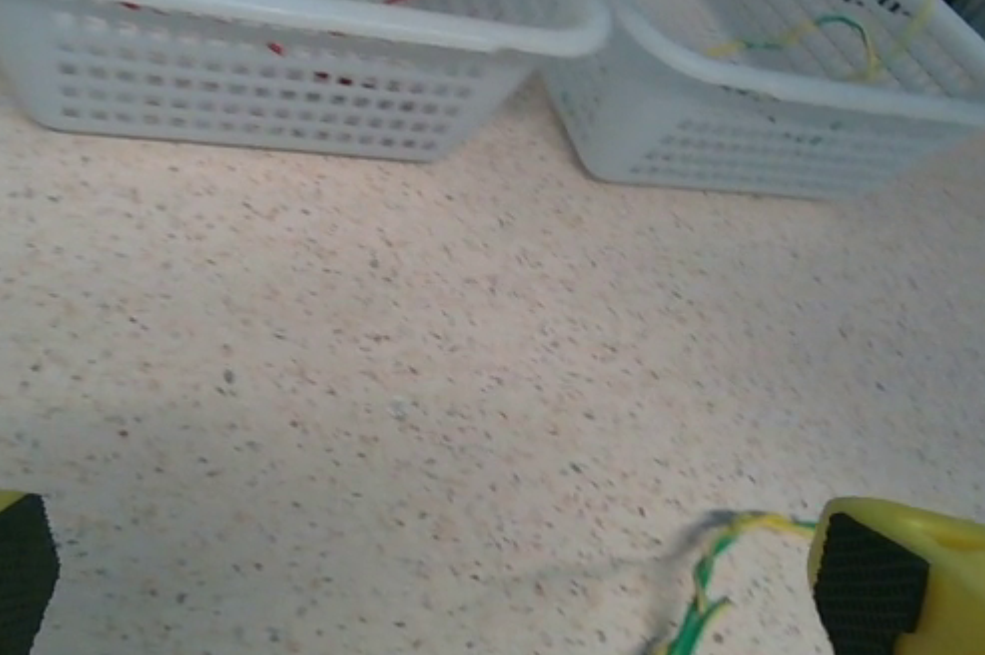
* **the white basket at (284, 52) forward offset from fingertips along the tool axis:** 8.7in
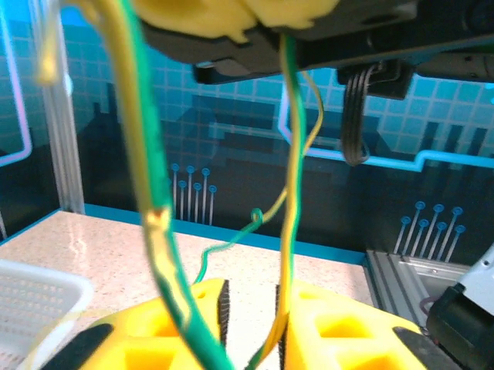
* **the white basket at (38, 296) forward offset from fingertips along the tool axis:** 7.6in
